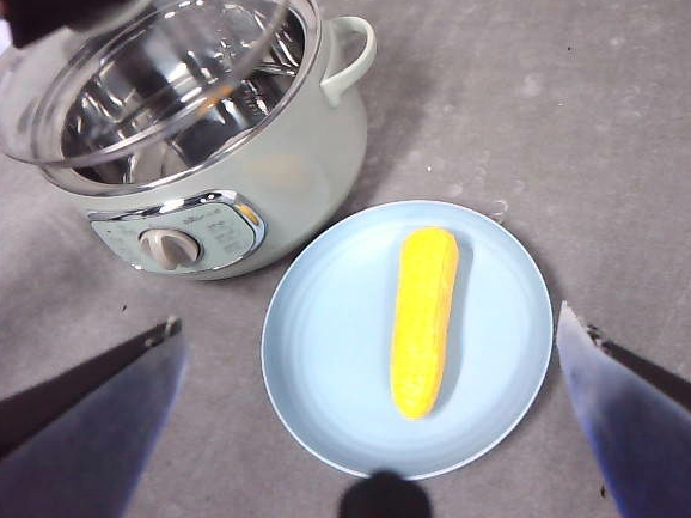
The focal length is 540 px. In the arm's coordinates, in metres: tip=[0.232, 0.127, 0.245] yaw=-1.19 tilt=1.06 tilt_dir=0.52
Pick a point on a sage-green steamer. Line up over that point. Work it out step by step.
Sage-green steamer: at (309, 147)
Going straight down, the gripper lands at: (467, 517)
Gap right in the picture ~ -0.080 m
Gap up in the picture ~ 0.218 m
Picture right, in the arm's axes = (cos(yaw), sin(yaw)) = (cos(-1.19), sin(-1.19)) = (0.372, -0.928)
Picture up, in the arm's axes = (-sin(yaw), cos(yaw)) = (0.928, 0.372)
Move = gap right * picture right + gap up * picture up = -0.080 * (0.372, -0.928) + 0.218 * (0.928, 0.372) = (0.173, 0.155) m
Target = tip + move = (0.232, 0.127) + (0.173, 0.155) = (0.405, 0.282) m
Length of the move = sqrt(0.173**2 + 0.155**2) = 0.232 m
Already lined up (within 0.02 m)? 0.232 >= 0.02, so no
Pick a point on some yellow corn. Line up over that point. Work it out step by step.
Yellow corn: at (423, 318)
Going straight down, the gripper lands at: (467, 517)
Gap right in the picture ~ -0.013 m
Gap up in the picture ~ 0.110 m
Picture right, in the arm's axes = (cos(yaw), sin(yaw)) = (cos(-1.19), sin(-1.19)) = (0.372, -0.928)
Picture up, in the arm's axes = (-sin(yaw), cos(yaw)) = (0.928, 0.372)
Move = gap right * picture right + gap up * picture up = -0.013 * (0.372, -0.928) + 0.110 * (0.928, 0.372) = (0.097, 0.053) m
Target = tip + move = (0.232, 0.127) + (0.097, 0.053) = (0.329, 0.180) m
Length of the move = sqrt(0.097**2 + 0.053**2) = 0.111 m
Already lined up (within 0.02 m)? 0.111 >= 0.02, so no
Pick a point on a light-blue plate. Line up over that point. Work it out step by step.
Light-blue plate: at (320, 352)
Going straight down, the gripper lands at: (467, 517)
Gap right in the picture ~ -0.093 m
Gap up in the picture ~ 0.108 m
Picture right, in the arm's axes = (cos(yaw), sin(yaw)) = (cos(-1.19), sin(-1.19)) = (0.372, -0.928)
Picture up, in the arm's axes = (-sin(yaw), cos(yaw)) = (0.928, 0.372)
Move = gap right * picture right + gap up * picture up = -0.093 * (0.372, -0.928) + 0.108 * (0.928, 0.372) = (0.066, 0.126) m
Target = tip + move = (0.232, 0.127) + (0.066, 0.126) = (0.298, 0.253) m
Length of the move = sqrt(0.066**2 + 0.126**2) = 0.142 m
Already lined up (within 0.02 m)? 0.142 >= 0.02, so no
